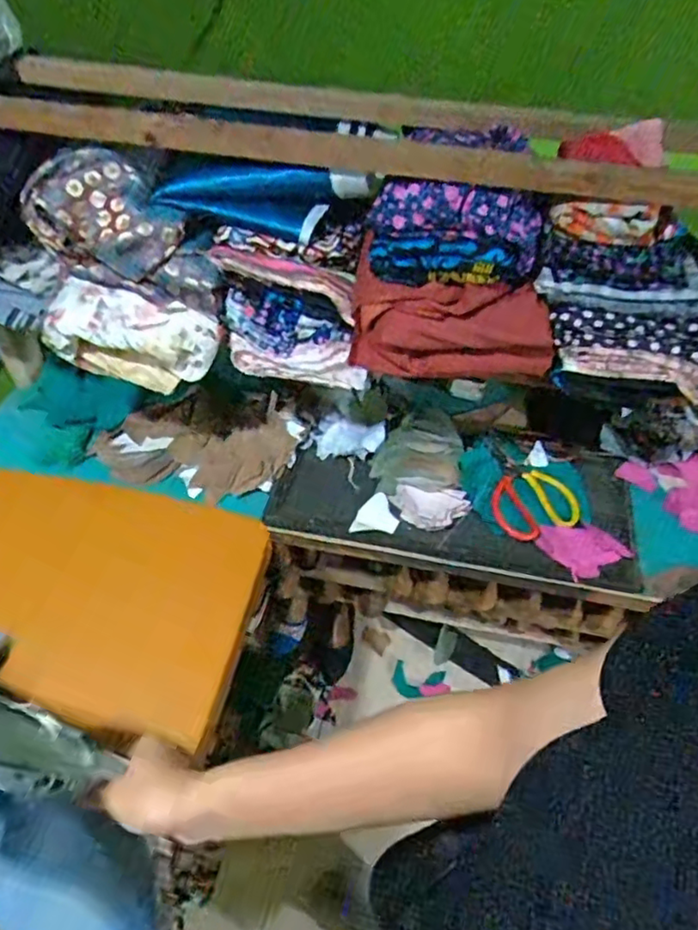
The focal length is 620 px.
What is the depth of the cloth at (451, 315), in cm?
70.5
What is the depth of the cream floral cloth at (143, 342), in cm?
75.8
